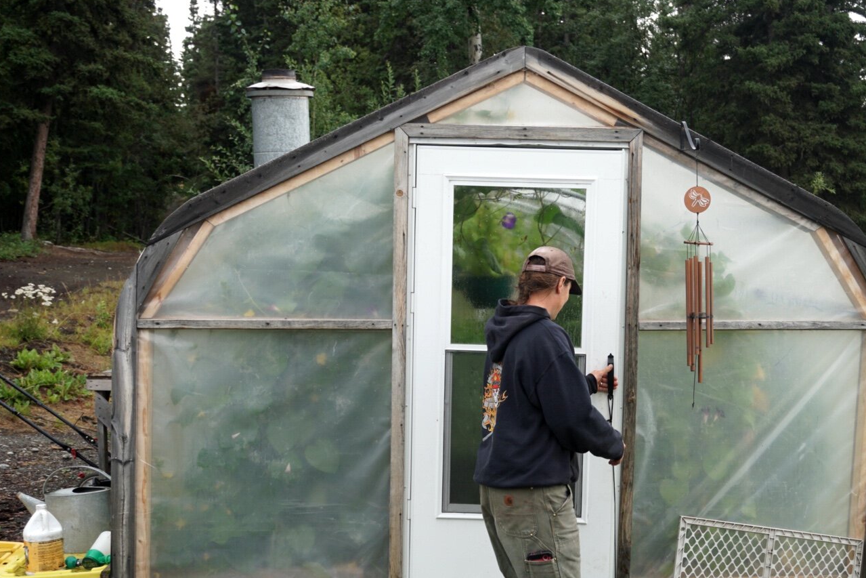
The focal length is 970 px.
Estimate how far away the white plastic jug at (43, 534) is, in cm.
463.3
